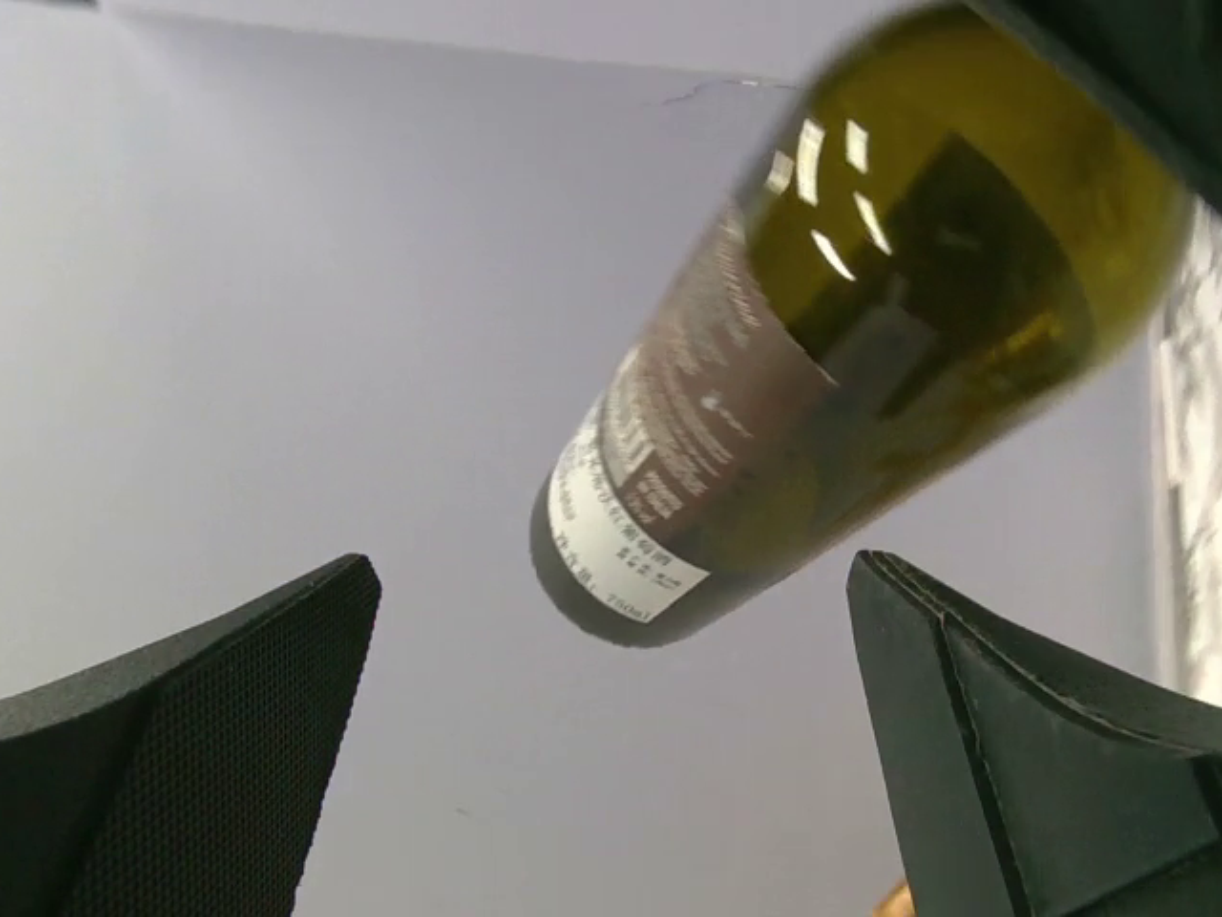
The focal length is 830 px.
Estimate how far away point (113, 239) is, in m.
0.67
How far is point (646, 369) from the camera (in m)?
0.19
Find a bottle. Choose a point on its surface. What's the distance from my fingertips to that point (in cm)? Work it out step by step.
Where the fingertips would meet: pixel (610, 573), depth ≈ 14.9 cm
Bottle: pixel (932, 266), depth ≈ 12.7 cm
Ahead = object depth - fingertip depth = 12.7 - 14.9 = -2.2 cm
Right of the fingertips ≈ 5.1 cm
Down from the fingertips ≈ -5.0 cm
Distance = sqrt(ahead^2 + right^2 + down^2) = sqrt((-2.2)^2 + 5.1^2 + (-5.0)^2) = 7.5 cm
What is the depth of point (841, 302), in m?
0.14
